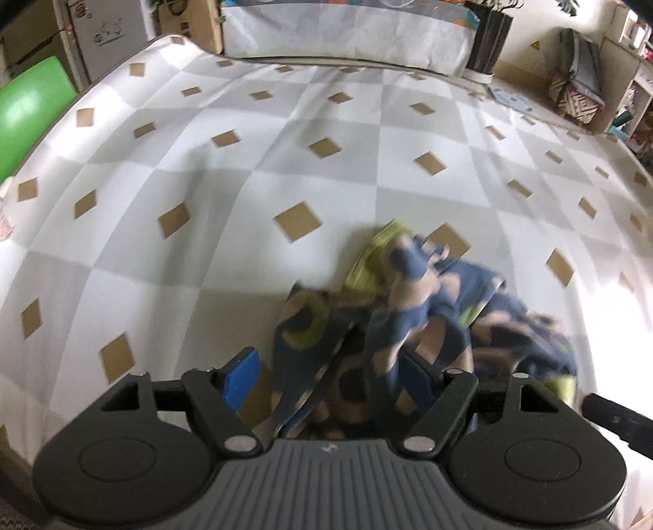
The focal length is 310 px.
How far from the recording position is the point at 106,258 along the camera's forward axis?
1.026ft

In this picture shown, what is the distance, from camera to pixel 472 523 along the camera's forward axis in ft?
0.115

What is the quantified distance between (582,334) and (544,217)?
207mm

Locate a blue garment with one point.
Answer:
(429, 309)

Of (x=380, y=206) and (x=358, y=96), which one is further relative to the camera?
(x=358, y=96)

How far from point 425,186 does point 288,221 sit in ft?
0.697

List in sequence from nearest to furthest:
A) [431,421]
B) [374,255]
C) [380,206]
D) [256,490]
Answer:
[256,490] → [431,421] → [374,255] → [380,206]

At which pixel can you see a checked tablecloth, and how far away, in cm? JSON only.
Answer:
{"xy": [253, 171], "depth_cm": 39.3}

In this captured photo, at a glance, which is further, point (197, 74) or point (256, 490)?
point (197, 74)

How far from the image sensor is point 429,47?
1101 millimetres

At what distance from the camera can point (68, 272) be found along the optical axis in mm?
293

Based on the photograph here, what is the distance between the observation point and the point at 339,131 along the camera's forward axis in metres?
0.480

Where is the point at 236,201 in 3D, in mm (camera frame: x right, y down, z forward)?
(-114, -100, 356)

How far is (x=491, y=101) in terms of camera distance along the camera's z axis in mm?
641

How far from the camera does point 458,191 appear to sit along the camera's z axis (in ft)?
1.347

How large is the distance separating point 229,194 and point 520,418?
0.379 m

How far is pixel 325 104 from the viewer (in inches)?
21.13

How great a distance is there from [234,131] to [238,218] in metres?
0.235

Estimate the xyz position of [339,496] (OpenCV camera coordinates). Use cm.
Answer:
(0.2, 3.9, 4.5)
